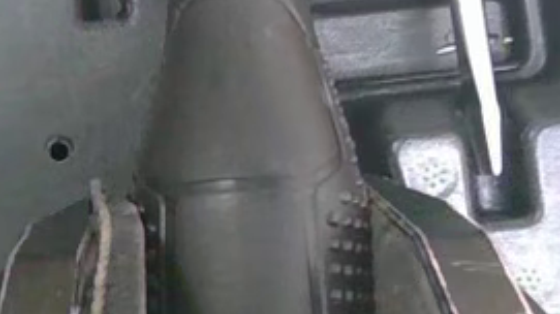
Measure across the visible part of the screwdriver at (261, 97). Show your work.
Physical span ≈ 1.9 cm
Edges: (154, 104), (336, 93)
Span in pixels = √((336 - 154)² + (104 - 93)²) = 182 px
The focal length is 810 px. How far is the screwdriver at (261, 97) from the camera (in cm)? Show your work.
Distance = focal length × physical span / span in pixels = 810 × 1.9 / 182 = 8.5 cm
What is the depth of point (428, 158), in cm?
11.0
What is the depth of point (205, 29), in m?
0.087
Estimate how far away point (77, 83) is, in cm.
11.5
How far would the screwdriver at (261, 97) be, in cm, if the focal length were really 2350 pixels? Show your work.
Distance = focal length × physical span / span in pixels = 2350 × 1.9 / 182 = 24.5 cm
